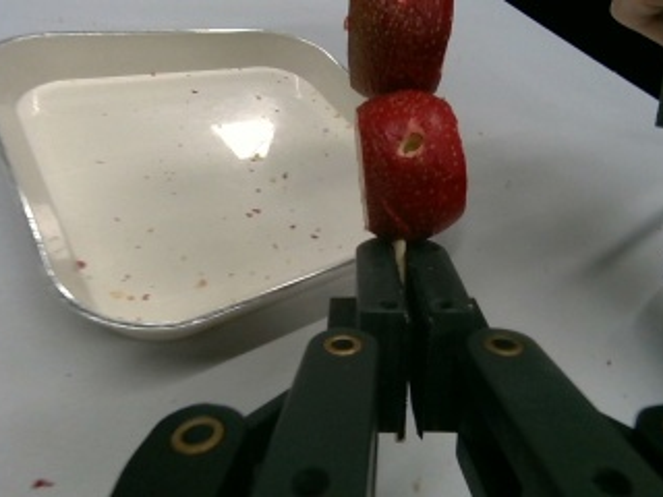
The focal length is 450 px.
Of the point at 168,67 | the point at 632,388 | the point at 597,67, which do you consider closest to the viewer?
the point at 632,388

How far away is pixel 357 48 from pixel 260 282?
0.081 metres

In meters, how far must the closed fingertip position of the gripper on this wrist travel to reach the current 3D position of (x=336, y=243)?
0.058

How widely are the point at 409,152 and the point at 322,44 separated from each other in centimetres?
23.0

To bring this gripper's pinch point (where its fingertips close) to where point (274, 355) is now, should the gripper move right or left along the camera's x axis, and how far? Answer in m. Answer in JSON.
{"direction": "left", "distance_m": 0.031}

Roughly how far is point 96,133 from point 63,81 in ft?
0.123

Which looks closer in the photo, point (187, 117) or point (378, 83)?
point (378, 83)

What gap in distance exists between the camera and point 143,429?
11.4cm

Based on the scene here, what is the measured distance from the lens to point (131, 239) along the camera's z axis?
14.8 cm

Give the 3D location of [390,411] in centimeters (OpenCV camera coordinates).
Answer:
(1.0, 2.7, 7.6)

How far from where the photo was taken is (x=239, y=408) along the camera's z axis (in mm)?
123

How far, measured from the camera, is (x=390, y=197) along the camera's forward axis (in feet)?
0.296

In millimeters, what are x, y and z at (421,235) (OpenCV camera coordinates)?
(19, -3, 96)

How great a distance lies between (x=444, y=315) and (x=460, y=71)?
289mm

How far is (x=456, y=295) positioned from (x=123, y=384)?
0.302 ft

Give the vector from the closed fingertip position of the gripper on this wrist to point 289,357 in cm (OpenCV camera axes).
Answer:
(-2.7, 2.5, 2.4)

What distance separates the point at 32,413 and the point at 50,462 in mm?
14

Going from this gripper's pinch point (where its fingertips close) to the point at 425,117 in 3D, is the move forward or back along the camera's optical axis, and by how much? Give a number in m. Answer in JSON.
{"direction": "back", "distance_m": 0.026}

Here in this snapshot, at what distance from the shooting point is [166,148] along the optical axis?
0.181 meters

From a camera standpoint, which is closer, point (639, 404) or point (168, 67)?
point (639, 404)

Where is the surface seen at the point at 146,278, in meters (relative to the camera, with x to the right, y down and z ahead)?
(-0.057, 0.009, 0.140)

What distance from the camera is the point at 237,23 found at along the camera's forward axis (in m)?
0.275

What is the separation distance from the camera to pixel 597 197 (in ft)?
0.803

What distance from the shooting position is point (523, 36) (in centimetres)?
40.7

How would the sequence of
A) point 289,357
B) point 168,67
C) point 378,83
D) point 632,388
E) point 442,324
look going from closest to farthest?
point 442,324, point 378,83, point 289,357, point 632,388, point 168,67

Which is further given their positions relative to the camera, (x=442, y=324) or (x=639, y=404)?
(x=639, y=404)

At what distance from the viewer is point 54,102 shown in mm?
184
